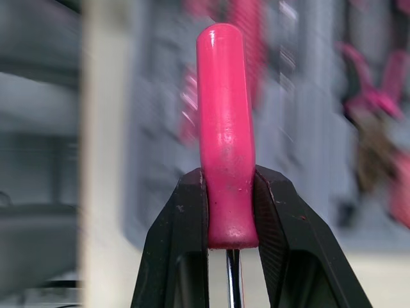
Operator: How wide is the pink handle at pixel (x=224, y=116), so I know how far to open the claw (cm)? Tell me briefly.
Robot: That'd be about 2 centimeters.
Operator: Whats the length of the pink handle at pixel (x=224, y=116)
In cm, please. Tell me briefly.
Robot: 8 centimeters, roughly.
